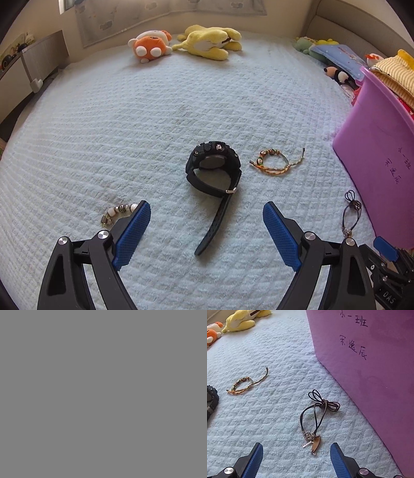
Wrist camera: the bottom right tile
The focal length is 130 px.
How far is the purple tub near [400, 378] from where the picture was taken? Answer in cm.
Its depth is about 8.6 centimetres.
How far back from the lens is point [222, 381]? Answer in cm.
26.9 centimetres from the camera.
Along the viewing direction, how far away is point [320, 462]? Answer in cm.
Depth: 14.7 centimetres.
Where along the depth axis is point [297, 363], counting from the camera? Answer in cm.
It's 26.9 centimetres away.
